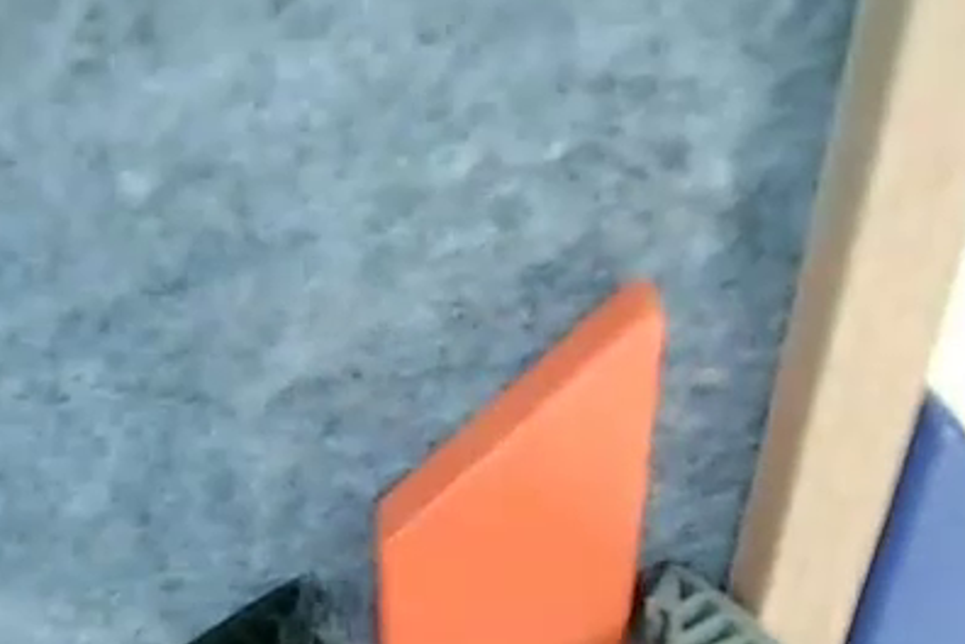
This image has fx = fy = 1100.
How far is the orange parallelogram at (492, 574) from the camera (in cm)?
11.6
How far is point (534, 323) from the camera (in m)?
0.104
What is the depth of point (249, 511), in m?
0.114
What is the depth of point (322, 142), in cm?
9.5
